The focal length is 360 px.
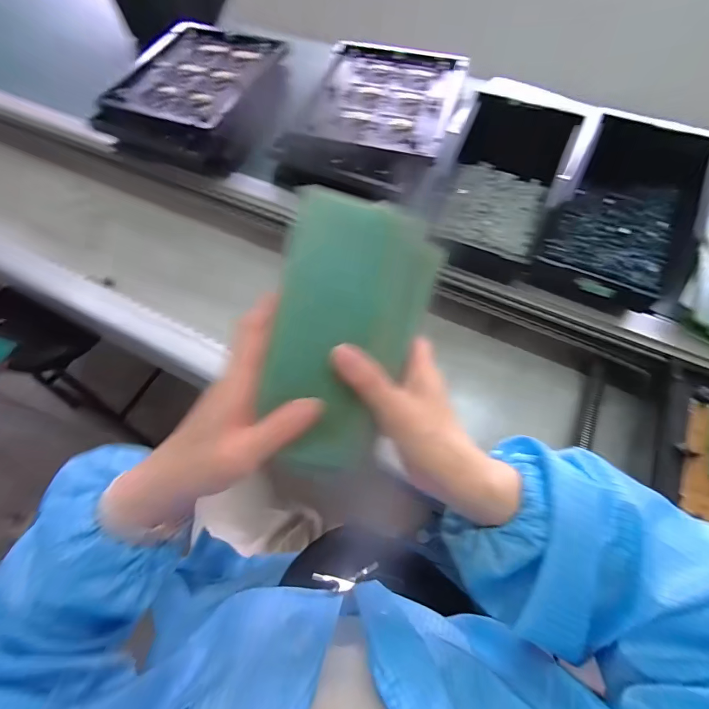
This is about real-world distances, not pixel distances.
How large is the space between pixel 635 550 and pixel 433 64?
2.426ft

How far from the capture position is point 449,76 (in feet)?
1.980

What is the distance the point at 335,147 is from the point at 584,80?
742 mm

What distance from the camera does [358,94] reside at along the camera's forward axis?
60.1 centimetres

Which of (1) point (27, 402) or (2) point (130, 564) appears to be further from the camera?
(1) point (27, 402)

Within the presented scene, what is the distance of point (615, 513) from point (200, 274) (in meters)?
0.799

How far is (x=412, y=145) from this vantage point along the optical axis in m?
0.538

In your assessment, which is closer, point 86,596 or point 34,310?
point 86,596

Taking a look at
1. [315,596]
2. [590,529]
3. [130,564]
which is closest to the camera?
[590,529]

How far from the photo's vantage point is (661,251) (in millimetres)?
457

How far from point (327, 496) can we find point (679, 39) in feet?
3.721

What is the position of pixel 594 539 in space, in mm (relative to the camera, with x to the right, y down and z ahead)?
(143, 110, 217)

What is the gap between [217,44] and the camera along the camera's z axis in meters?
0.693

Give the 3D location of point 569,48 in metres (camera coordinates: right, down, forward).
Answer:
(0.510, -0.725, 0.863)

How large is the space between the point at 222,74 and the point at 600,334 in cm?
75.4

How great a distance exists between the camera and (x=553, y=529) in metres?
0.218

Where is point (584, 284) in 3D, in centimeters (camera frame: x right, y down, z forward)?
(28.6, -8.7, 45.3)

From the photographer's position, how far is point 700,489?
0.381m

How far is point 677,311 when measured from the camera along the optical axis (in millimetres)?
457

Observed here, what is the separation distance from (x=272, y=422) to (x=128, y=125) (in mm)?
674

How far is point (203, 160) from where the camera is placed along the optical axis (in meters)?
0.606

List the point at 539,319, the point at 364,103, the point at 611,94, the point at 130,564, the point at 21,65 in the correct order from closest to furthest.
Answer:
1. the point at 130,564
2. the point at 539,319
3. the point at 364,103
4. the point at 611,94
5. the point at 21,65

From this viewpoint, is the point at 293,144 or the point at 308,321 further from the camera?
the point at 293,144
